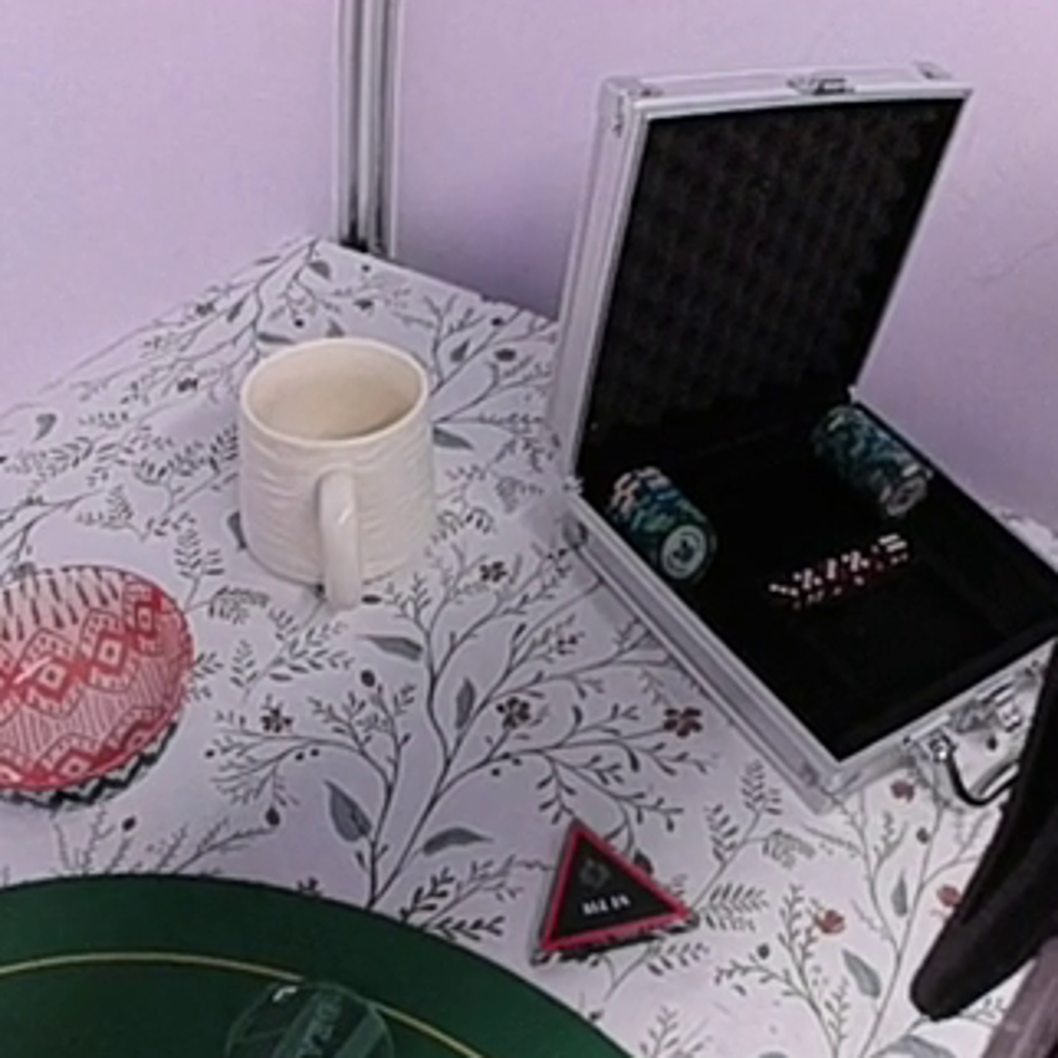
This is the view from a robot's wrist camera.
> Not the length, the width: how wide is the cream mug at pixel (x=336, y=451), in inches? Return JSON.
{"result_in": 3.6}
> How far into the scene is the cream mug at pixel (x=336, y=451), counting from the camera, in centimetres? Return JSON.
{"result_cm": 47.0}
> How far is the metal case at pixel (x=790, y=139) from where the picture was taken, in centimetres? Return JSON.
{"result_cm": 47.2}
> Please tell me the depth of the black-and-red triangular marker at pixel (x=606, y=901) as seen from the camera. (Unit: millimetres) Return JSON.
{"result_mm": 426}
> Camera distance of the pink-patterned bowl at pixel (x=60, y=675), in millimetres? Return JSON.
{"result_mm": 443}
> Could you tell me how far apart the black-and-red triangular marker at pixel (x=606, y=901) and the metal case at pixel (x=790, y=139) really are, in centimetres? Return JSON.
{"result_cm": 34.0}
